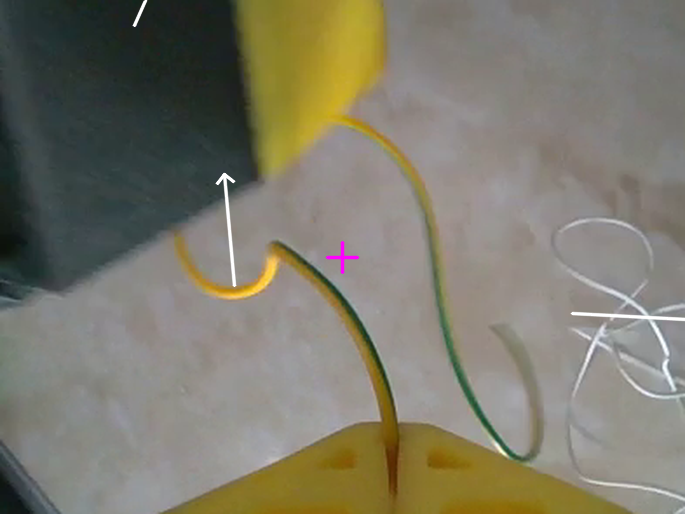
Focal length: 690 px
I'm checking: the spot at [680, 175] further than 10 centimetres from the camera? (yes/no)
yes

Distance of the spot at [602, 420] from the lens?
26.4 centimetres

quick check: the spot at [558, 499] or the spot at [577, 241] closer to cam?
the spot at [558, 499]

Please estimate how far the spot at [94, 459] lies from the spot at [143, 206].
29.4 centimetres

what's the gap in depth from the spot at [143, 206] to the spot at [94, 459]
25.7 centimetres

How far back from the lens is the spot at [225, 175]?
10.3 centimetres

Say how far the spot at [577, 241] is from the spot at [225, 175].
21.1 centimetres

